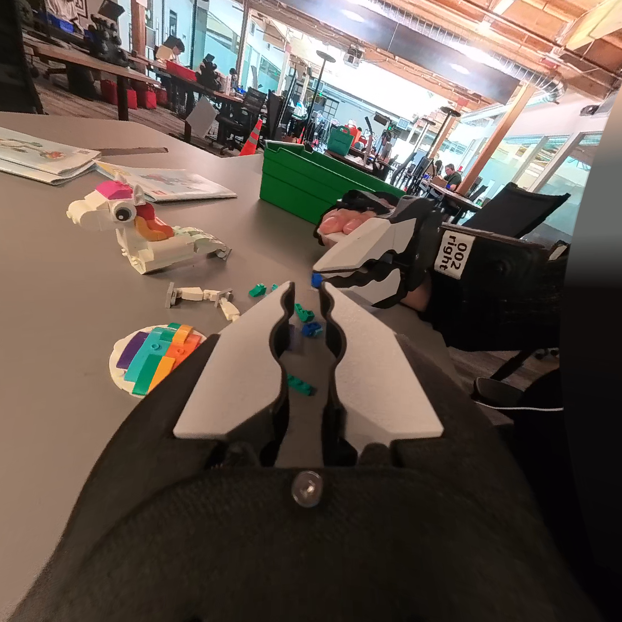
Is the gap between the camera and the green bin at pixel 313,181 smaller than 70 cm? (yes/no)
yes
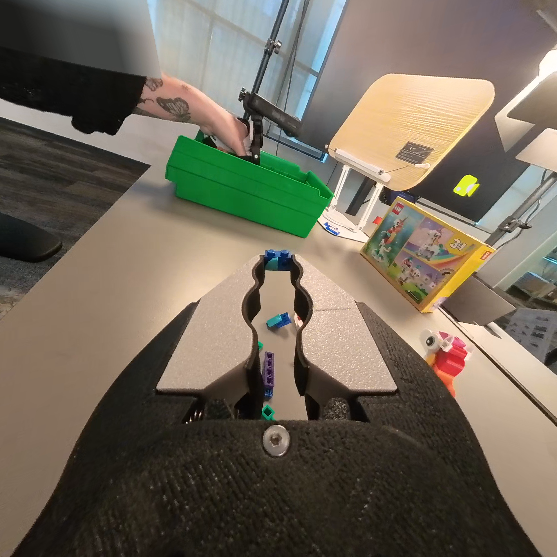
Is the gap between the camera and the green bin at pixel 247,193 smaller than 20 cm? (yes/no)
no
